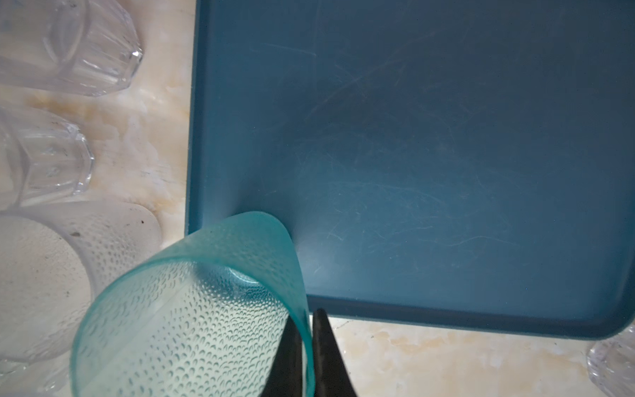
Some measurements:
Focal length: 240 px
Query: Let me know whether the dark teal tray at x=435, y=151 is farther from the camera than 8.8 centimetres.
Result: yep
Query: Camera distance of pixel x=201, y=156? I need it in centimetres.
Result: 17.8 centimetres
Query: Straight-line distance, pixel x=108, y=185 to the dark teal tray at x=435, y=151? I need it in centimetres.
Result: 25.9 centimetres
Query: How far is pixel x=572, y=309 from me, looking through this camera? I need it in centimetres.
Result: 22.3 centimetres
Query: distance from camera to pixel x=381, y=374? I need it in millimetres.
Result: 225 millimetres
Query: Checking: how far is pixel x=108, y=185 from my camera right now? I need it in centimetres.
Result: 17.9 centimetres
